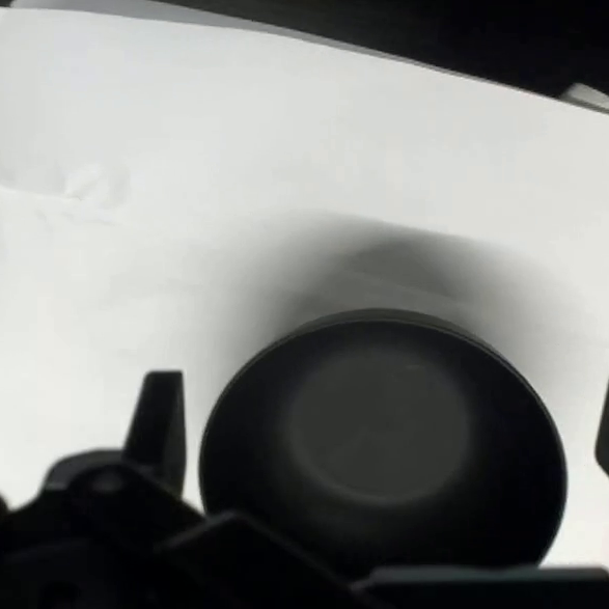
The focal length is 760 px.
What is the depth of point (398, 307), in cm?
42.4
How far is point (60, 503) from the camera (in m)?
0.111
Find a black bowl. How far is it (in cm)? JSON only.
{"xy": [382, 442], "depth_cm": 43.0}
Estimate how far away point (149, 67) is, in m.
0.354
